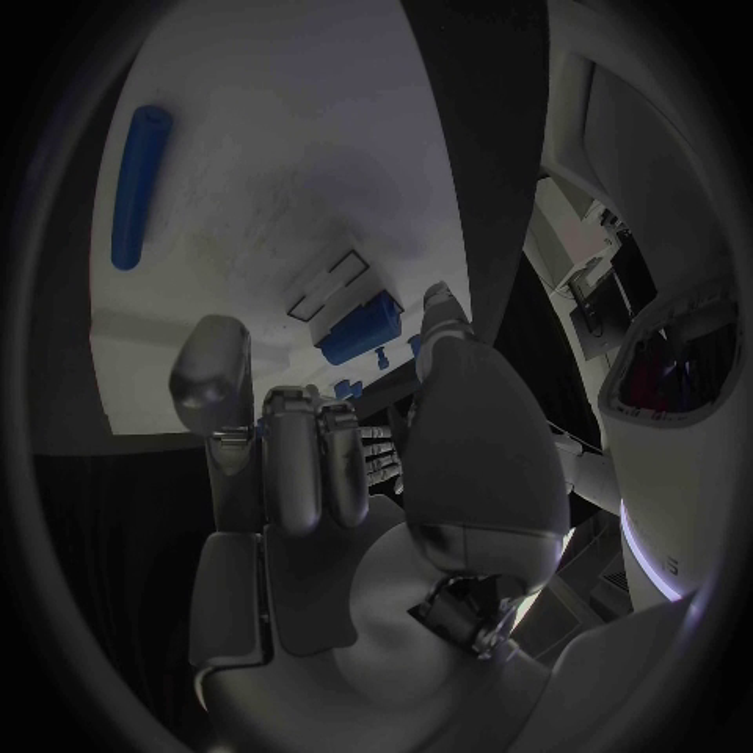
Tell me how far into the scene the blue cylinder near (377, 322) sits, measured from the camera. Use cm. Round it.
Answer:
I'd estimate 14 centimetres.
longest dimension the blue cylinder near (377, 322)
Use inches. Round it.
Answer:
2 inches end to end.
